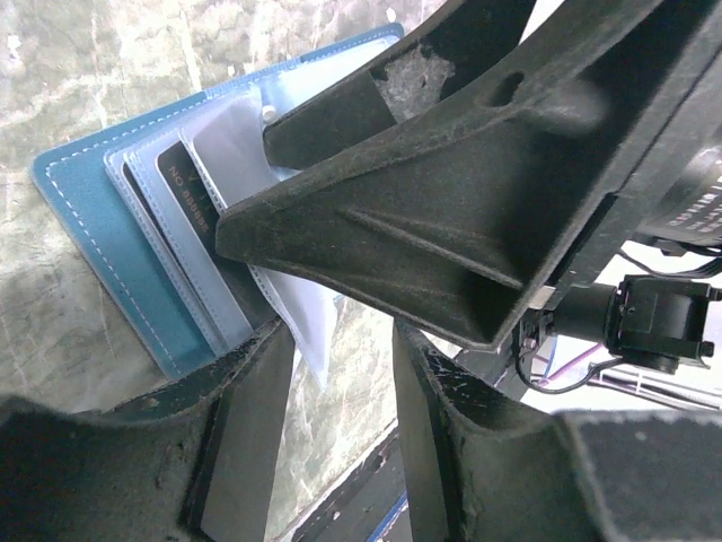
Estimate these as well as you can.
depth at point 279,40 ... 6.6 inches
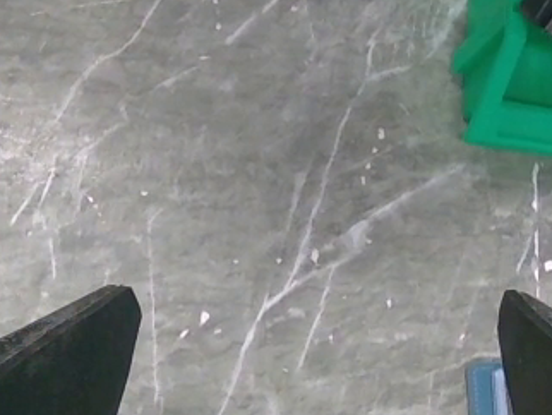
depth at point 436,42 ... 16.1 inches
